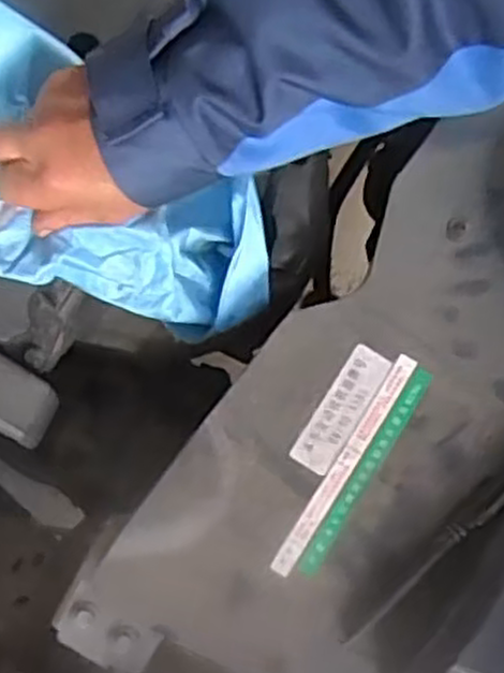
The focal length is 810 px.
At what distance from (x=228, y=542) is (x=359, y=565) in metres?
0.076

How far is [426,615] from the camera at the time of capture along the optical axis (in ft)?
1.537

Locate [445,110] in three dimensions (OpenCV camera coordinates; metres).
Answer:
(0.092, -0.108, 0.403)

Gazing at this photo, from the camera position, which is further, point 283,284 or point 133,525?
point 283,284

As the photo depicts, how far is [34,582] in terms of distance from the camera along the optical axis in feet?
2.230

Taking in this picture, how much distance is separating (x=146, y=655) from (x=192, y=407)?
0.270m

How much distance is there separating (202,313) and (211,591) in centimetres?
17.3

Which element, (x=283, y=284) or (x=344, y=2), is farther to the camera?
(x=283, y=284)

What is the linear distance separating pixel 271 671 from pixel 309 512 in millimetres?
92

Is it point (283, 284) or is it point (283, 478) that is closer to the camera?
point (283, 478)

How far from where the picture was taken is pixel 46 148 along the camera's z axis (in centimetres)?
41.8

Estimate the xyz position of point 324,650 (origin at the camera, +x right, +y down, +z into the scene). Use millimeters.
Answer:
(41, 178, 461)

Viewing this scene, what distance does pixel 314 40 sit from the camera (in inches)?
14.56

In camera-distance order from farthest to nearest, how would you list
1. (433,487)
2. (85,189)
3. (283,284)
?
(283,284) → (433,487) → (85,189)

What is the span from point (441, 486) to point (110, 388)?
312 millimetres

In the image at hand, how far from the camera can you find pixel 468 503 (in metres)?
0.474

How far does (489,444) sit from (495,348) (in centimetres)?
6.1

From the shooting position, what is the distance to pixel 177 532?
0.468 meters

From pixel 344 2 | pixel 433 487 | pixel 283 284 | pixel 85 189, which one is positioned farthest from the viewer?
pixel 283 284

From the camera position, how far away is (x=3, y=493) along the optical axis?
2.192 feet

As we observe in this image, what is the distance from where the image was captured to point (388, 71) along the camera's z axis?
14.73 inches

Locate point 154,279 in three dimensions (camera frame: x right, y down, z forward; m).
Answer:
(-0.061, -0.035, 0.504)

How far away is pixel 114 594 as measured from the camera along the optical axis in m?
0.462
